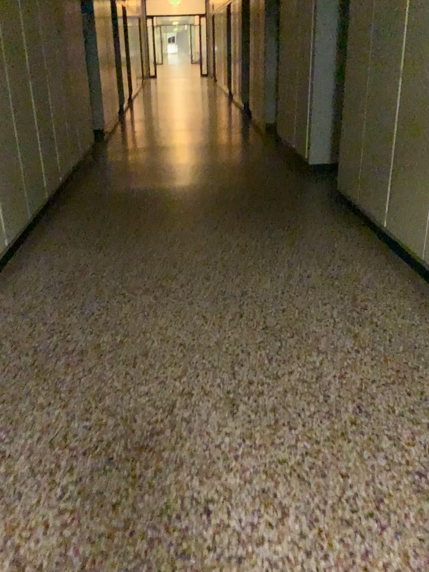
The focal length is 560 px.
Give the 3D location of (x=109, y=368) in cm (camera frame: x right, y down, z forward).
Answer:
(-49, 38, 260)

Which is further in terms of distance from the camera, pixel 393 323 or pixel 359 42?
pixel 359 42

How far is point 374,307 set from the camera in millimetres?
3075

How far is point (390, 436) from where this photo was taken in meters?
2.09

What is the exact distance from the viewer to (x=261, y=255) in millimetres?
3865

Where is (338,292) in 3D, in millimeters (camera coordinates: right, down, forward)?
(722, 36, 3274)

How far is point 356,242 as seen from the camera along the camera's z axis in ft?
13.3

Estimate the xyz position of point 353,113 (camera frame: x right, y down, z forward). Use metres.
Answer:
(1.09, -1.35, 4.35)

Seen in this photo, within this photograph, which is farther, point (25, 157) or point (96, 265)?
point (25, 157)

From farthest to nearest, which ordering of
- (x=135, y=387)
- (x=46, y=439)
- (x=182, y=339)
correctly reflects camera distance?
(x=182, y=339), (x=135, y=387), (x=46, y=439)

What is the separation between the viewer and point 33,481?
6.33 feet

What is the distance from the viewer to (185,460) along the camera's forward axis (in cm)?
201

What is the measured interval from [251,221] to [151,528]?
124 inches

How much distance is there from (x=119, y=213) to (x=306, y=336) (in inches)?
102

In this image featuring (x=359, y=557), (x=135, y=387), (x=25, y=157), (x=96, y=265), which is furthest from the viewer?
(x=25, y=157)

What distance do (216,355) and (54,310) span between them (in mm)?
1048

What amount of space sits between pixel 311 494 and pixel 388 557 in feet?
0.99

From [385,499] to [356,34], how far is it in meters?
3.57

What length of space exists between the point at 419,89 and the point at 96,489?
8.87ft

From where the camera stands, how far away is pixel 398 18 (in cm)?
337

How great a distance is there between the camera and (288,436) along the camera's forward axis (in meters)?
2.12

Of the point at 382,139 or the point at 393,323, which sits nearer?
the point at 393,323

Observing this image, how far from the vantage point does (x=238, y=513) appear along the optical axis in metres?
1.78
